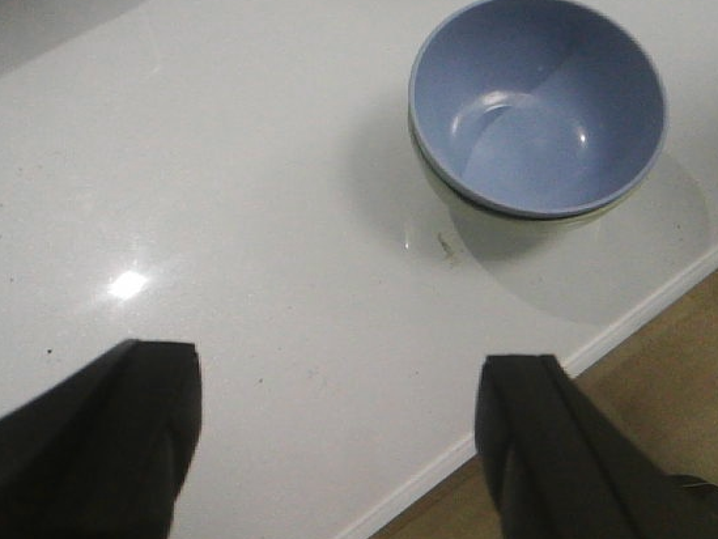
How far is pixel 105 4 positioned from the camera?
0.476 meters

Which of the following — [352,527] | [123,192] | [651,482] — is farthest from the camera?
[123,192]

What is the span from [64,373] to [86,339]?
2.1 centimetres

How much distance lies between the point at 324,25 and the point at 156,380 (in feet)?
1.325

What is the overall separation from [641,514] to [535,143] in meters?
0.335

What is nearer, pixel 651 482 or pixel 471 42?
pixel 651 482

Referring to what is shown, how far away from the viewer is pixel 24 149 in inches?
16.76

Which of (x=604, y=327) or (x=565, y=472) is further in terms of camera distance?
(x=604, y=327)

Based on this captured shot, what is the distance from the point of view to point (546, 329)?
14.08 inches

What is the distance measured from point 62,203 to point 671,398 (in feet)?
3.375

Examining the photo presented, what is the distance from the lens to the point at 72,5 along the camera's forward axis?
0.478m

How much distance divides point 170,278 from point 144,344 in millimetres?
283

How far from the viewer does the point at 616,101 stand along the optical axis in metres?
0.356

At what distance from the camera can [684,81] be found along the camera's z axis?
16.50 inches

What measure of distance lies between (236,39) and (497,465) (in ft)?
1.374

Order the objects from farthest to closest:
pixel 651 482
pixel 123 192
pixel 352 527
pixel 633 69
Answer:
1. pixel 123 192
2. pixel 633 69
3. pixel 352 527
4. pixel 651 482

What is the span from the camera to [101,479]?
0.263ft

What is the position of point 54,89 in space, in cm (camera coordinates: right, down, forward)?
(-21.4, -12.6, 44.5)

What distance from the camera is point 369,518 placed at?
0.323 m

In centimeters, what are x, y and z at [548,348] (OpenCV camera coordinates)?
(10.3, 4.3, 35.3)

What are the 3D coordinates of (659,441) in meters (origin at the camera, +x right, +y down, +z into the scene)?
(0.491, 0.280, 1.075)

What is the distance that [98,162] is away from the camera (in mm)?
418

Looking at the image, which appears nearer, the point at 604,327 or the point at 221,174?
the point at 604,327
